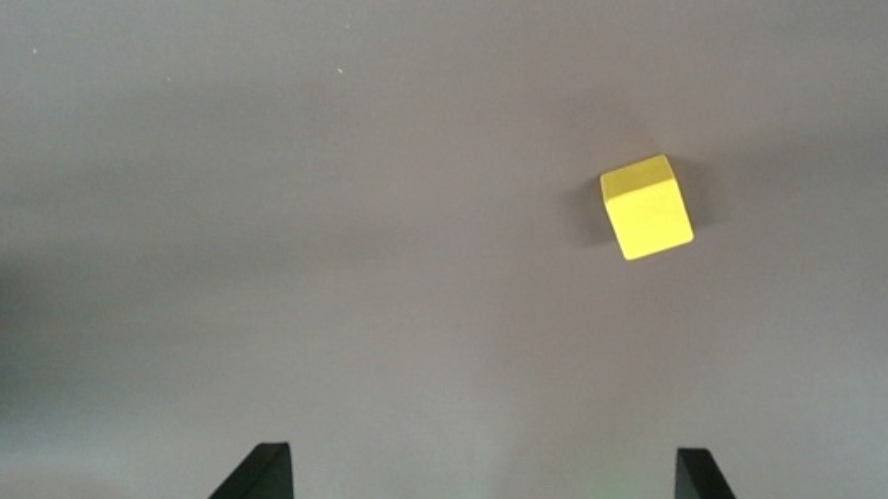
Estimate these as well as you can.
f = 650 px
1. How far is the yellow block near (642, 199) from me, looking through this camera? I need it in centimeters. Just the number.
43.5
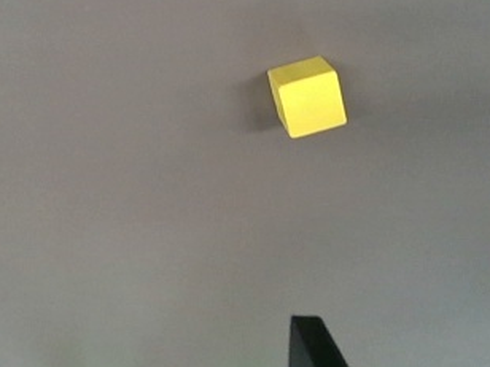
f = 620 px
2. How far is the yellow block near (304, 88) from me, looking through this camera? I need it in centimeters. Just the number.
50.3
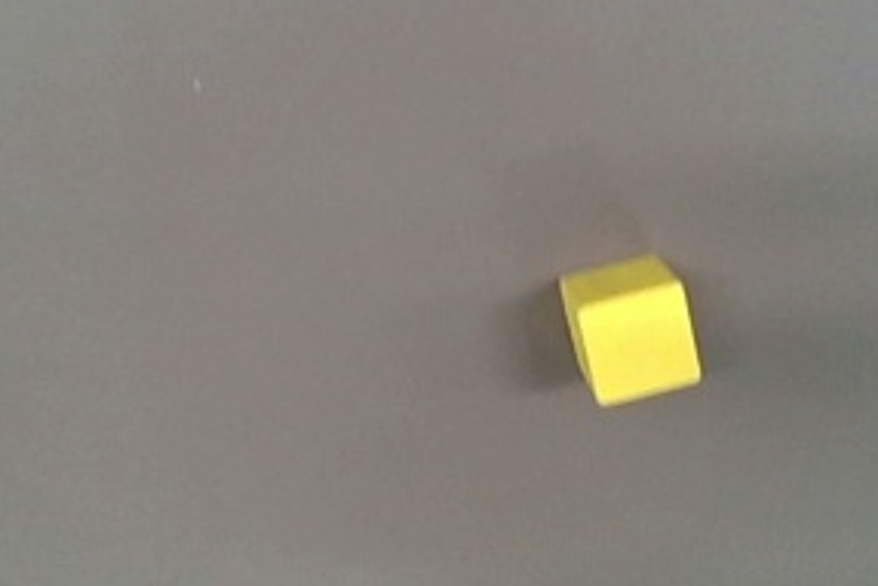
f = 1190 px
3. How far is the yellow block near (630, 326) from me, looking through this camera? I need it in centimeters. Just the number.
53.5
